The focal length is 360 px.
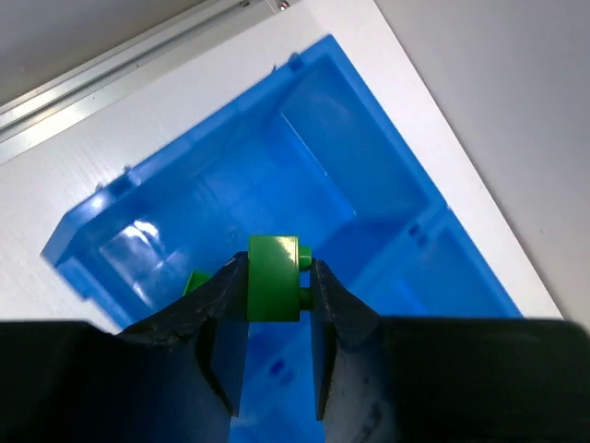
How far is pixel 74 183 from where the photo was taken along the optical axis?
29.1 cm

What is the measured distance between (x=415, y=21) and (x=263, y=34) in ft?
0.525

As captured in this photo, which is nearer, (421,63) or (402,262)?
(402,262)

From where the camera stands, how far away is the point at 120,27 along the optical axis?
31.2cm

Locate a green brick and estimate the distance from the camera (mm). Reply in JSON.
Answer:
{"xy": [273, 291], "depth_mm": 135}

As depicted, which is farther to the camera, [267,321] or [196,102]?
[196,102]

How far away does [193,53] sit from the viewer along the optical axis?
13.43 inches

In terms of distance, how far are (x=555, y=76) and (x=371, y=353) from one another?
1.192ft

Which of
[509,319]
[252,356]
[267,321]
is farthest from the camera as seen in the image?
[252,356]

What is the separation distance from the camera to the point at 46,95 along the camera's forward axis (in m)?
0.294

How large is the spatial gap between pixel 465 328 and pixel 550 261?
1.596 ft

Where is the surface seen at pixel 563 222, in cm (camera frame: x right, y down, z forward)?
(28.6, -0.2, 38.1)

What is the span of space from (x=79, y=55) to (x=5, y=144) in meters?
0.095

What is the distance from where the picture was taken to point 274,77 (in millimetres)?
236

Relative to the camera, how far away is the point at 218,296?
0.098 metres

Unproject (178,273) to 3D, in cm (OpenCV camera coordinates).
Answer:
(-10.0, 4.2, 31.1)

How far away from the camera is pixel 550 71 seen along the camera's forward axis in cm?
30.3

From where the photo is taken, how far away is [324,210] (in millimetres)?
359
